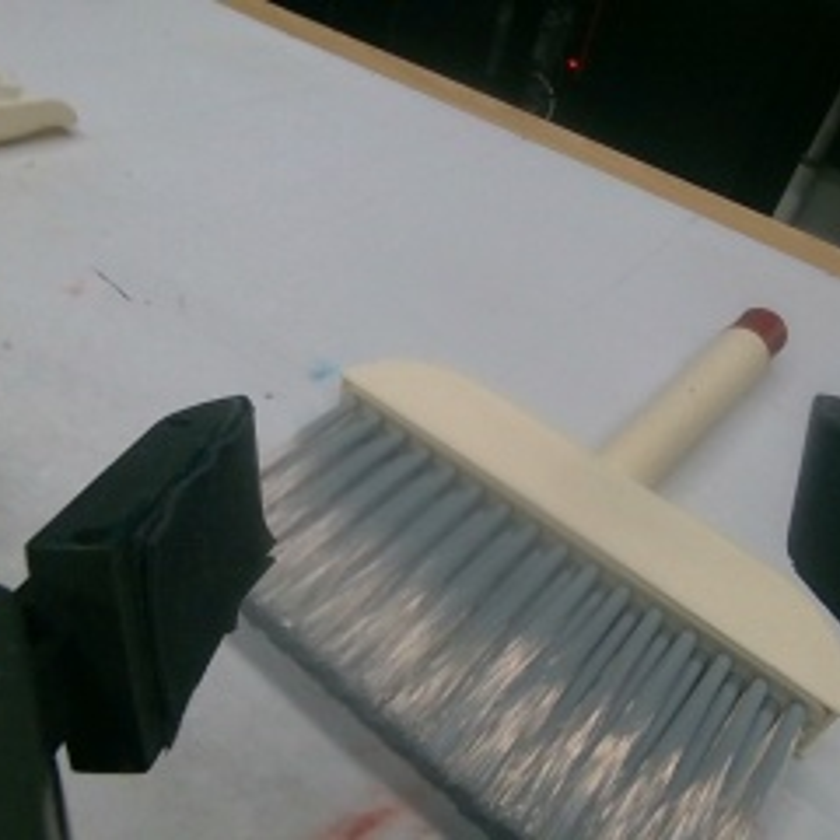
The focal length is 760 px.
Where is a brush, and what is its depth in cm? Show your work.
Location: (568, 579)
Opposite edges: (274, 638), (767, 569)
Apparent span = √((767 - 274)² + (638 - 569)²) = 498 px
Actual span ≈ 12.9 cm
Distance from the camera = focal length · actual span / apparent span = 760 · 12.9 / 498 = 19.7 cm
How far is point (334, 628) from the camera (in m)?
0.179
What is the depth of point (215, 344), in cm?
26.4
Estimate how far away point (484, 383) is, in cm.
27.8
